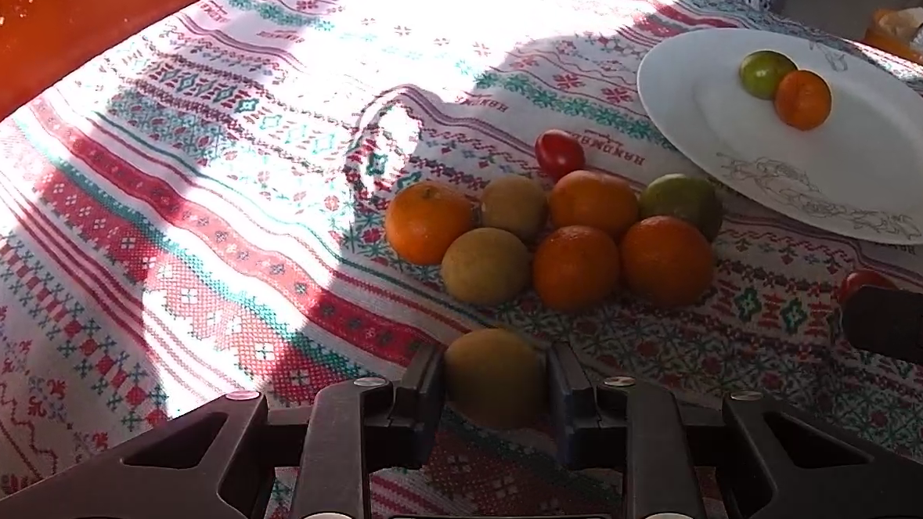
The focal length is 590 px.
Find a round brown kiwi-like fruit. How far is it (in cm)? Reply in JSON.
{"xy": [496, 377], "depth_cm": 13.2}
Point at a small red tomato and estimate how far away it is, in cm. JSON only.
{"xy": [557, 151], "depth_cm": 24.3}
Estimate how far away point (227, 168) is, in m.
0.239
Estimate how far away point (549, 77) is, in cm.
31.3
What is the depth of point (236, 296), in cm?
19.0
